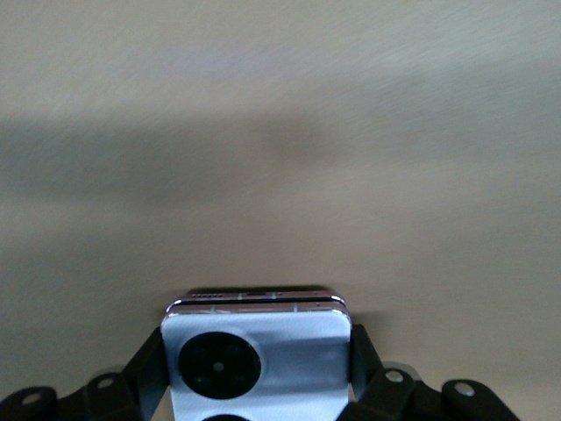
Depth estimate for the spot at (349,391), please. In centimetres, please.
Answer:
13.5
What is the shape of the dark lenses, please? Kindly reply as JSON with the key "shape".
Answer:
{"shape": "round"}
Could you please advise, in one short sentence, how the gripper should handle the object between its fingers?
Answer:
Please hold it gently but securely by its sides, keeping clear of the lenses.
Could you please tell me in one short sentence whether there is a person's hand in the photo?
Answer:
No, there is no person's hand in view.
